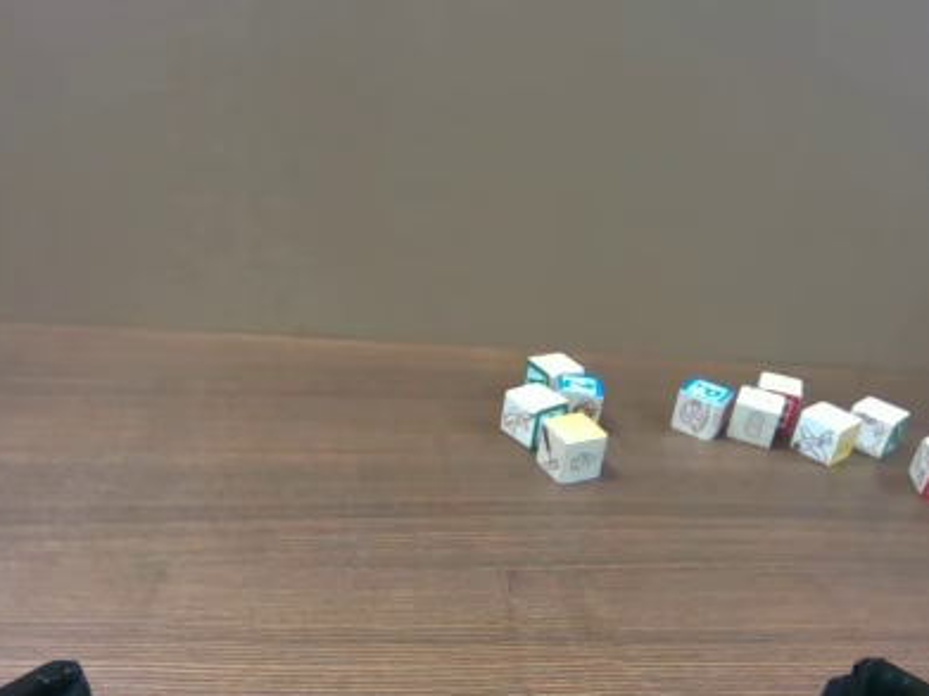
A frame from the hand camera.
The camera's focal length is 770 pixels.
[request] What would you say the width of the cream cube seen at x=573, y=440 is?
[reply] 1.6 inches.
